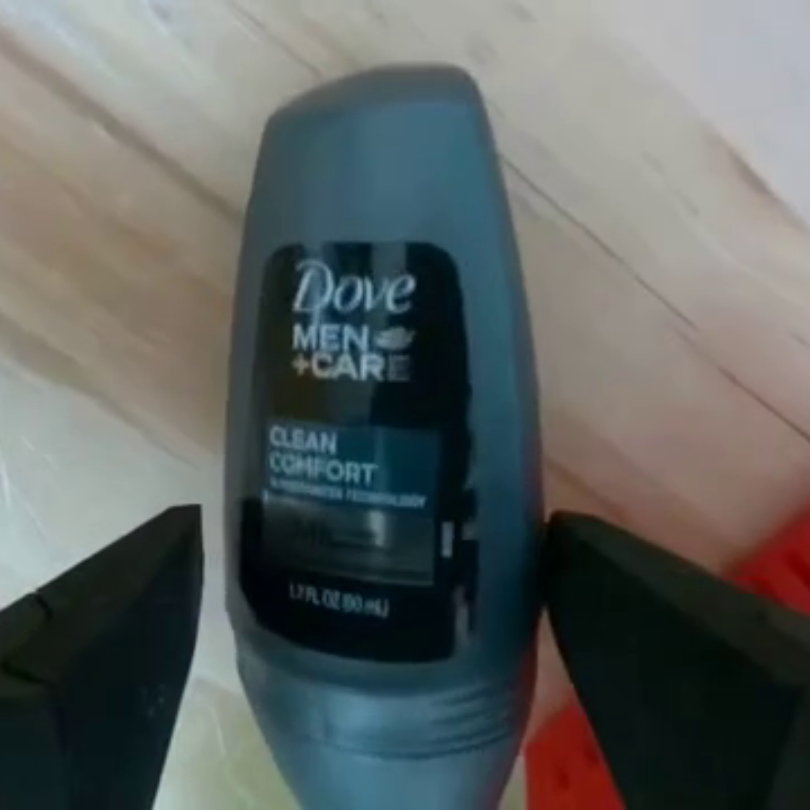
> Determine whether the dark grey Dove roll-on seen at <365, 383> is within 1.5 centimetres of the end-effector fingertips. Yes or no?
No
